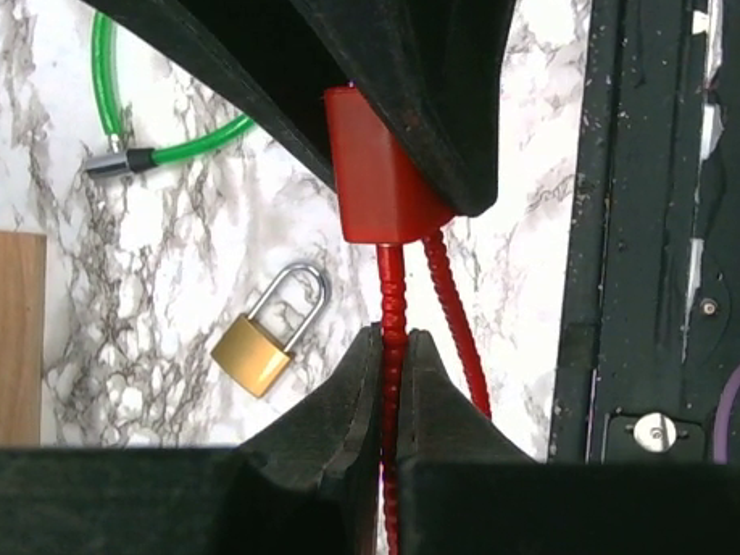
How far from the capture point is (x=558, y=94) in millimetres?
461

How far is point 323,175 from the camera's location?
0.132m

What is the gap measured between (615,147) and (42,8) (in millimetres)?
506

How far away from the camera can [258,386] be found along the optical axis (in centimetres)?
52.4

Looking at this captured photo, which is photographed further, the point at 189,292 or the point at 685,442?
the point at 189,292

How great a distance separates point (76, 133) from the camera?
0.572 meters

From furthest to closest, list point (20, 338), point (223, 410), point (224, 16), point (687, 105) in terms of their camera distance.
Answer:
point (20, 338) > point (223, 410) > point (687, 105) > point (224, 16)

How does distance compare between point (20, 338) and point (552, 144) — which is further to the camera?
point (20, 338)

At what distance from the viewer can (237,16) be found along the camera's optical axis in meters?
0.102

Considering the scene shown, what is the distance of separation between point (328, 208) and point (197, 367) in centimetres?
17.9

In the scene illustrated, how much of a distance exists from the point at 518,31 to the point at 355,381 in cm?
42.7

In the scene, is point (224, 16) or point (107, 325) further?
point (107, 325)

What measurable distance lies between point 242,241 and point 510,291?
0.736ft

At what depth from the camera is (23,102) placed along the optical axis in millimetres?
584

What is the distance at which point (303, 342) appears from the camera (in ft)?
1.734

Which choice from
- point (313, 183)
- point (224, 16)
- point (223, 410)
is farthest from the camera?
point (223, 410)

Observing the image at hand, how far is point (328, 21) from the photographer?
3.49 inches

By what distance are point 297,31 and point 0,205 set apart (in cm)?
58.2

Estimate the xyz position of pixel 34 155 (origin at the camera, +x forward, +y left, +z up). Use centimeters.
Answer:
(58.4, 29.8, 10.9)

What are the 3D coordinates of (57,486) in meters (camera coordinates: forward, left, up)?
(0.034, 0.016, -0.011)

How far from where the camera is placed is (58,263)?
58.5 cm

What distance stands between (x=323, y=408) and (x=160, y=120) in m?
0.508

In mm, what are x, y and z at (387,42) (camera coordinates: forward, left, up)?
(91, -3, 34)
